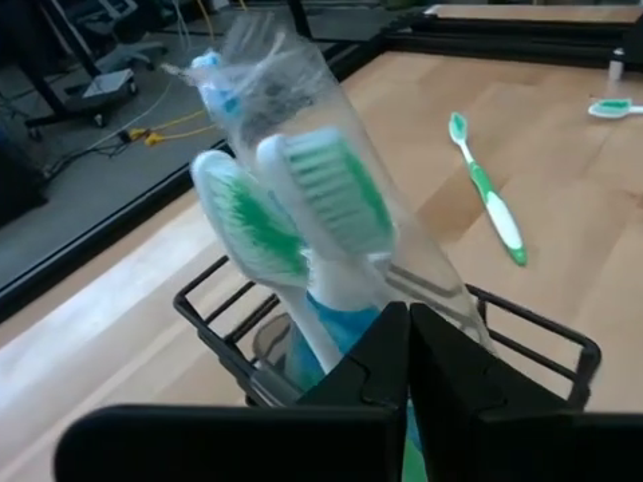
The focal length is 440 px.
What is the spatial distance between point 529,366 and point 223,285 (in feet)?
0.753

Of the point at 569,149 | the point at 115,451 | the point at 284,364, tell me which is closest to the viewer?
the point at 115,451

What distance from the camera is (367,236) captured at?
0.091m

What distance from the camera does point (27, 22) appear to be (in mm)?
3556

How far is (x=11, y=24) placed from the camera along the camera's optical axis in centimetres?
318.6

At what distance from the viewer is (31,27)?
3608mm

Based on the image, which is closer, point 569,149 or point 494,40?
point 569,149

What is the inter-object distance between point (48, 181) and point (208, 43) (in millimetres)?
1991

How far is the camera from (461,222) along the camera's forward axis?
326mm

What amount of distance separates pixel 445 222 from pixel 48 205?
108.47 inches

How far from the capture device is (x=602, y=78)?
1.373 ft

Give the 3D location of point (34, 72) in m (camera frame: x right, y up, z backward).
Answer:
(-2.006, 1.182, -3.244)

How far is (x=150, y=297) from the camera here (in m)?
0.363

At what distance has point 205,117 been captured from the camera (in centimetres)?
289.1

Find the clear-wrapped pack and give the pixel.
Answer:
(381, 289)

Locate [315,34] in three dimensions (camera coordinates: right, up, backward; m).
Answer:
(-0.041, 1.671, -3.520)

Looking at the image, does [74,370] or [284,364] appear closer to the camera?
[284,364]
